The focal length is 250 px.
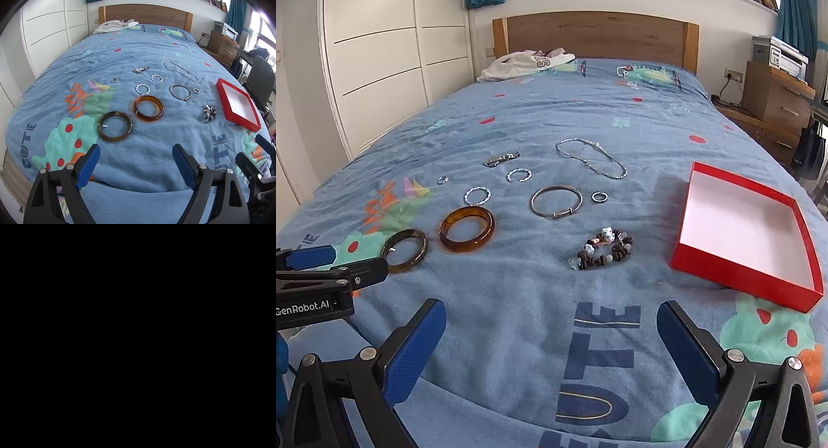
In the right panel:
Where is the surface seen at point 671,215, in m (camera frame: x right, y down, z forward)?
(0.157, -0.012, 0.301)

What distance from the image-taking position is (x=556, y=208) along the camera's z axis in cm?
32.7

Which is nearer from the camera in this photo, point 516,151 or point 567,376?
point 567,376

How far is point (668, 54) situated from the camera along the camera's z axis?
1348mm

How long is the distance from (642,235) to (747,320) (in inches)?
6.18

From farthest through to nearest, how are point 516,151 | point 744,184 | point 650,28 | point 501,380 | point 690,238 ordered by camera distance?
point 650,28 > point 516,151 > point 744,184 > point 690,238 > point 501,380

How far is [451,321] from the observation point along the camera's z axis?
0.697ft

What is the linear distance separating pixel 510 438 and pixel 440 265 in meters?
0.201

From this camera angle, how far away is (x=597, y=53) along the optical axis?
1493 mm

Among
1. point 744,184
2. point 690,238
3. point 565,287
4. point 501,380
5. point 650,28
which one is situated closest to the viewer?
point 501,380

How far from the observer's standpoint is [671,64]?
1.385 m

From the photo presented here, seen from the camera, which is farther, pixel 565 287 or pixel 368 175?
pixel 368 175

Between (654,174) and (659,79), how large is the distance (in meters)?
1.150

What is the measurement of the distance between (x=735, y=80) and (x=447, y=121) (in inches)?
80.73

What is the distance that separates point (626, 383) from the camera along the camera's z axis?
6.55 inches

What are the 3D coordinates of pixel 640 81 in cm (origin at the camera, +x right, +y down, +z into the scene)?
(48.3, -78.9, 115.2)

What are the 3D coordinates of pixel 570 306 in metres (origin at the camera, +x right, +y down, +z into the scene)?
(0.017, 0.076, 0.221)

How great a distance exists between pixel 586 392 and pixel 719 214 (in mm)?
296

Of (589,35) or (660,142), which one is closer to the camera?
(660,142)

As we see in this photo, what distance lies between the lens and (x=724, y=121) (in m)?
0.728

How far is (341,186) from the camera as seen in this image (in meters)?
0.476

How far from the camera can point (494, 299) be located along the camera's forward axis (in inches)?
9.06

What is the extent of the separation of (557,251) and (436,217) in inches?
7.42
